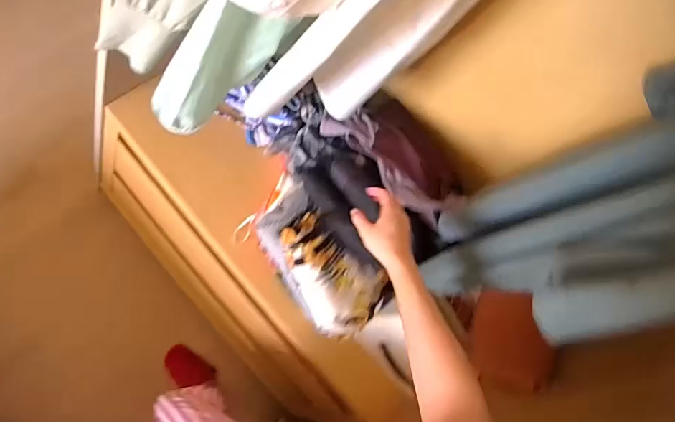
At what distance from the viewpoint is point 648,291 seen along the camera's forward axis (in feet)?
1.29

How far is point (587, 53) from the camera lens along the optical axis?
1.941 ft

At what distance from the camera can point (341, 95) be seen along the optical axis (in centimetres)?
72.6

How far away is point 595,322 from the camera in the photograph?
40.7 centimetres

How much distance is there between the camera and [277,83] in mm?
581

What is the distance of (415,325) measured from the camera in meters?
0.48

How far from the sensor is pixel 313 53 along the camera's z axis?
1.643 feet

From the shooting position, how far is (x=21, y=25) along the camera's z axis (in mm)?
1114
